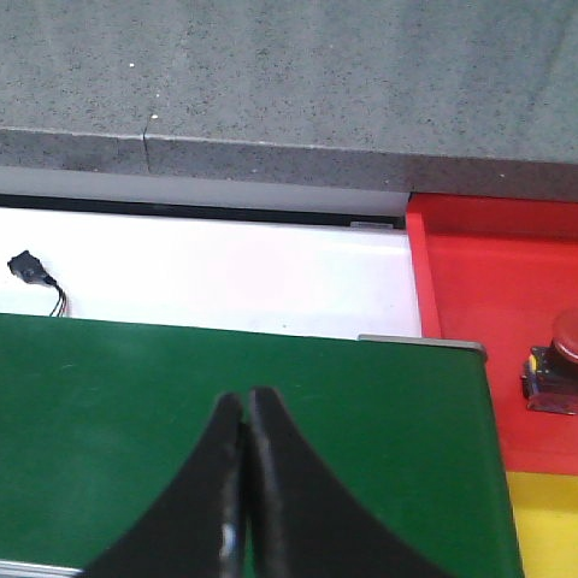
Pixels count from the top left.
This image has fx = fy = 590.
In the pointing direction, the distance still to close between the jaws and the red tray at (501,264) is 14.4 inches.
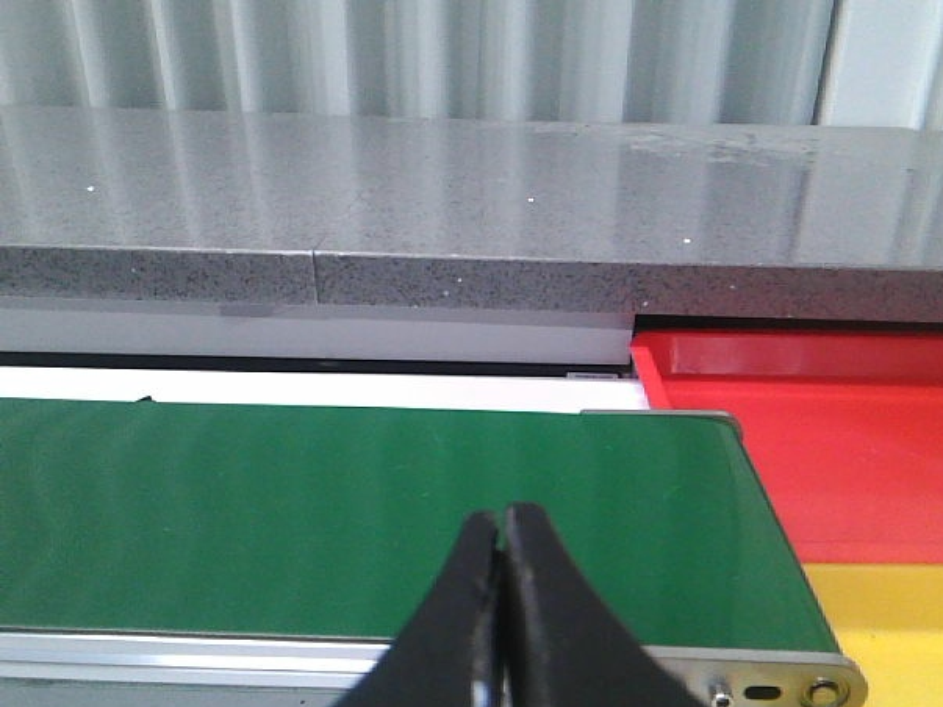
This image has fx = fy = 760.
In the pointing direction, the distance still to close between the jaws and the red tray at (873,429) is 13.4 inches.
